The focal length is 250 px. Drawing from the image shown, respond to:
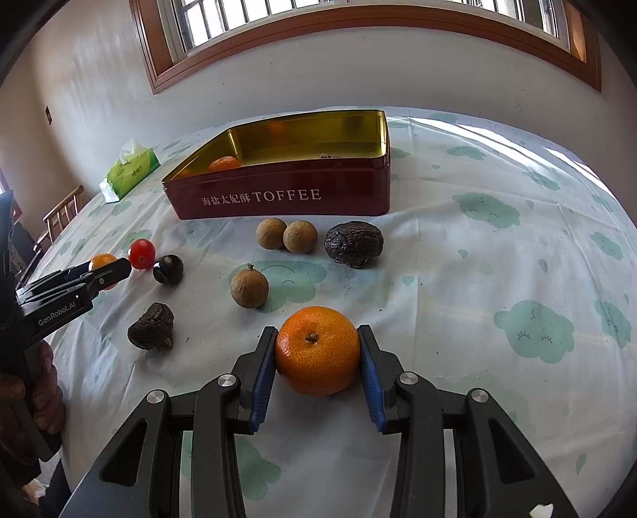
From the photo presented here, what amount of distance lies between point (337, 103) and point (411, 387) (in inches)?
27.68

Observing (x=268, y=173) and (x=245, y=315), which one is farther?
(x=268, y=173)

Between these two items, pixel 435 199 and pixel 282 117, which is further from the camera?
pixel 282 117

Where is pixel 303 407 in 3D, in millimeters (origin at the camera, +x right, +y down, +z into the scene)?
(-7, 67, 108)

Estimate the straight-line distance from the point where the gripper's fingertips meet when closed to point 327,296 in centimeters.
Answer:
3.0

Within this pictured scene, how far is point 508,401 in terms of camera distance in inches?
3.33

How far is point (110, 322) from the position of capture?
163 mm

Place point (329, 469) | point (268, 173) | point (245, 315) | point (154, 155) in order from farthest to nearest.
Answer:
point (154, 155) → point (268, 173) → point (245, 315) → point (329, 469)

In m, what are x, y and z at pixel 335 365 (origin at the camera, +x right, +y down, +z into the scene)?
(0.007, 0.037, 0.092)

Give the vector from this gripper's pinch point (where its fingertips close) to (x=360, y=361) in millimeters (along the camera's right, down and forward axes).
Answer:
(18, 3, -28)

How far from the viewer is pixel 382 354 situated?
9.4 cm

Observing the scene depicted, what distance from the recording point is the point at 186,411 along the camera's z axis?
0.064 meters

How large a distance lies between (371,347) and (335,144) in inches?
11.86

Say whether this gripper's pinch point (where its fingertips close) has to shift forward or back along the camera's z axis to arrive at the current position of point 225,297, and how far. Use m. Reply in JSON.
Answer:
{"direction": "forward", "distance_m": 0.033}

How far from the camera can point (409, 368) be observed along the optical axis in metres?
0.111

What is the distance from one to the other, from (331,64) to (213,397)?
719 mm

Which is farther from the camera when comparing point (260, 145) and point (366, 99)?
point (366, 99)

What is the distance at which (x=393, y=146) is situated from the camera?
0.288 m

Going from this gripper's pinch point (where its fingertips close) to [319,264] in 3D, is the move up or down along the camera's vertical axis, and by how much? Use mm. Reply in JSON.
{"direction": "up", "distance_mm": 41}

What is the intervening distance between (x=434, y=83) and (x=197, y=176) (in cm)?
60.0

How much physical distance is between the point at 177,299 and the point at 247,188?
0.110 m

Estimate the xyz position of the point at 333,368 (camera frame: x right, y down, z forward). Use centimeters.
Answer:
(0.7, 3.9, 9.2)

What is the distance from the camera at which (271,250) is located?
0.180m

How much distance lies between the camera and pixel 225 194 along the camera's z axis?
0.687 feet

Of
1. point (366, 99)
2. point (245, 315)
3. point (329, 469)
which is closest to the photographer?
point (329, 469)

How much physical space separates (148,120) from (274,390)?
123.1 centimetres

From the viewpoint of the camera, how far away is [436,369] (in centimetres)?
10.7
